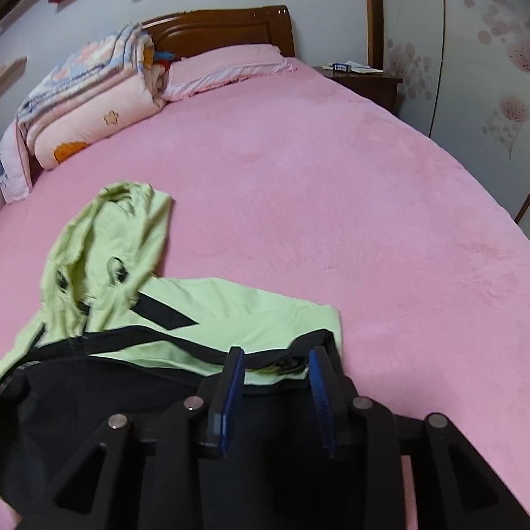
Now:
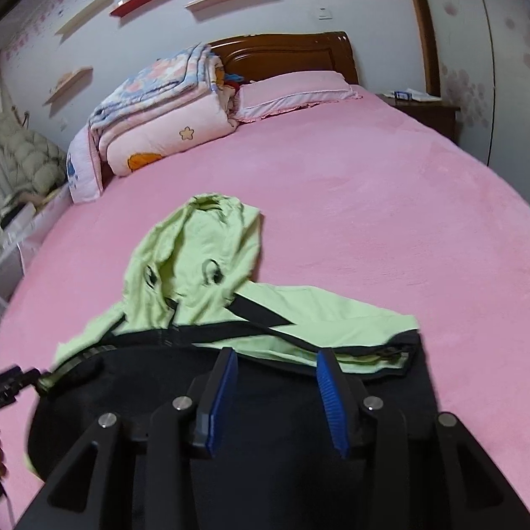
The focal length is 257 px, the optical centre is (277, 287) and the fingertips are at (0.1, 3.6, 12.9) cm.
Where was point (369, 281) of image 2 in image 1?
[281, 266]
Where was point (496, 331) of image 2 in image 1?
[433, 317]
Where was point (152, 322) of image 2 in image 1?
[67, 330]
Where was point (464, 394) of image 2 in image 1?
[396, 393]
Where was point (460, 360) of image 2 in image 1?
[389, 354]
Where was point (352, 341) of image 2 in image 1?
[256, 341]
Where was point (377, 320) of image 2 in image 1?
[287, 313]
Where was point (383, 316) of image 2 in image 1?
[294, 309]
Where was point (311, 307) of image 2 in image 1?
[215, 302]
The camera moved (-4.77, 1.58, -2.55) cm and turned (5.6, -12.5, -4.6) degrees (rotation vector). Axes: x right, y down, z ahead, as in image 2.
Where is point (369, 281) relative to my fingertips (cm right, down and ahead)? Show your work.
Same point in image 1: (281, 266)
Lens distortion: too large to triangulate
Depth: about 30.5 cm
Right of the camera: about 11.5 cm
Down from the camera: about -0.8 cm
Offset = (right, down, depth) - fingertips = (11.5, -0.8, 30.5) - (0.1, 3.6, 12.9) = (11.4, -4.4, 17.6) cm
Between the fingers? no
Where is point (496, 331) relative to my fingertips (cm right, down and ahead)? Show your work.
Same point in image 1: (433, 317)
Lens distortion: too large to triangulate
Depth: about 20.6 cm
Right of the camera: about 24.4 cm
Down from the camera: about 4.9 cm
Offset = (right, down, depth) - fingertips = (24.4, 4.9, 20.6) - (0.1, 3.6, 12.9) = (24.3, 1.3, 7.7) cm
Between the fingers? no
